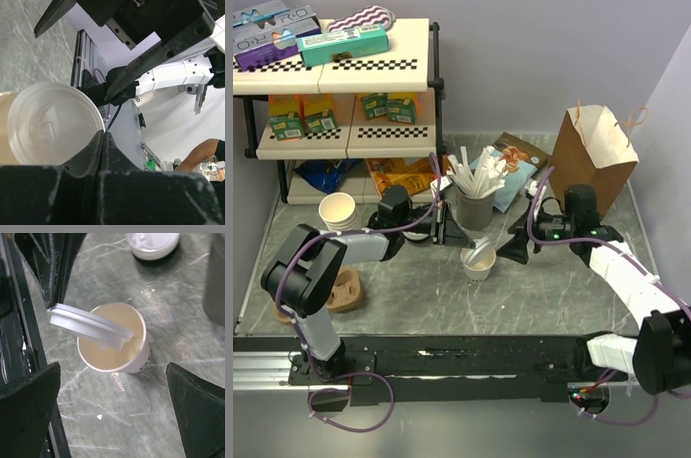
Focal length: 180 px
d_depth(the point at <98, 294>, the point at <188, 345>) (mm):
93
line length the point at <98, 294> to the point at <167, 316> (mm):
151
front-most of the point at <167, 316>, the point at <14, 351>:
point at <167, 316>
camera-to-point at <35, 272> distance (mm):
170
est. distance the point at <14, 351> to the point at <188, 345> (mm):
367
